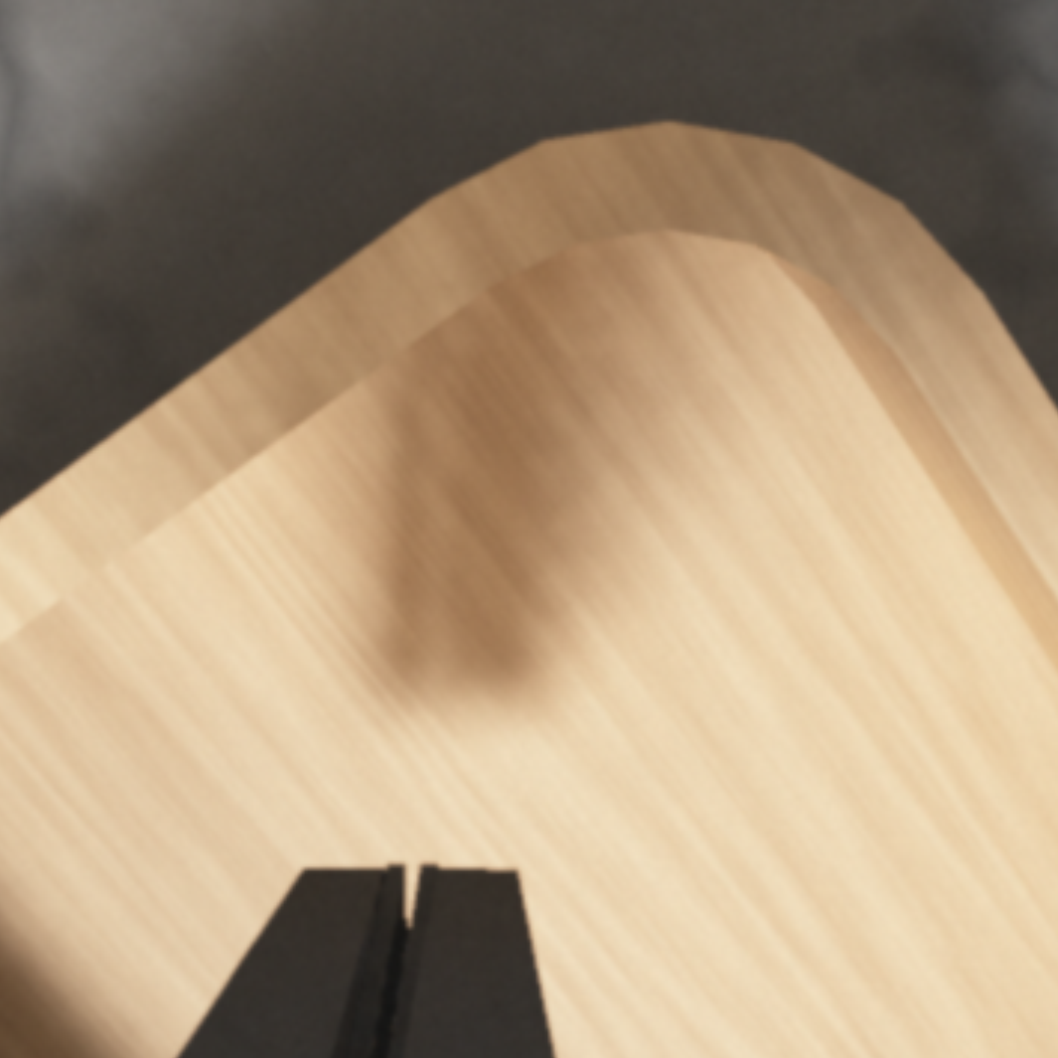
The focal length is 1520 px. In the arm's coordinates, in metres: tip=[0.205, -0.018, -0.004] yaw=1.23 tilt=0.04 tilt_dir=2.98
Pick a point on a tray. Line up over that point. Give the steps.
Tray: pixel (606, 707)
Going straight down, the gripper lands at: (440, 810)
Gap right in the image ~ 0.015 m
Gap up in the image ~ 0.011 m
Image right, in the arm's axes = (cos(yaw), sin(yaw)) = (cos(1.23), sin(1.23)) = (0.334, 0.942)
Image up, in the arm's axes = (-sin(yaw), cos(yaw)) = (-0.942, 0.334)
Move = gap right * image right + gap up * image up = 0.015 * (0.334, 0.942) + 0.011 * (-0.942, 0.334) = (-0.005, 0.018) m
Target = tip + move = (0.205, -0.018) + (-0.005, 0.018) = (0.200, 0.000) m
Distance to move = sqrt((-0.005)**2 + 0.018**2) = 0.019 m
Lined up before the move (within 0.02 m)? 0.019 < 0.02, so yes
